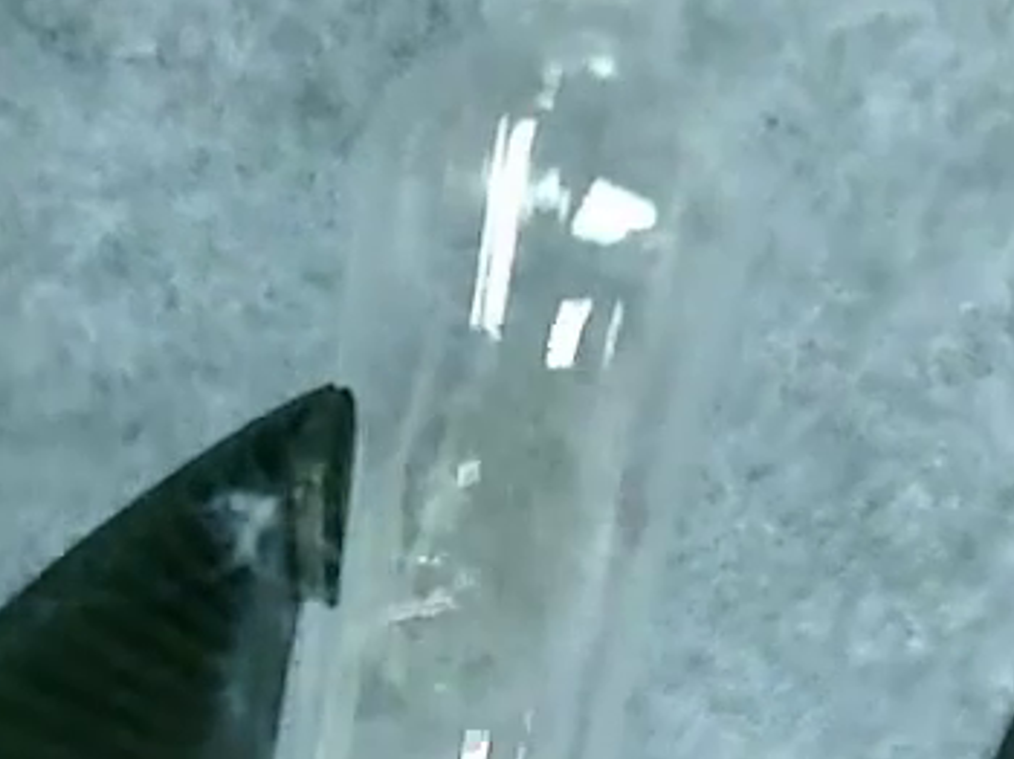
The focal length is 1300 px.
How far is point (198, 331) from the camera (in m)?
0.17
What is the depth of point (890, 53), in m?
0.15
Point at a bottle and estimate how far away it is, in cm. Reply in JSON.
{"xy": [534, 308], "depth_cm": 16.4}
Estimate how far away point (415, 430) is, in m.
0.17
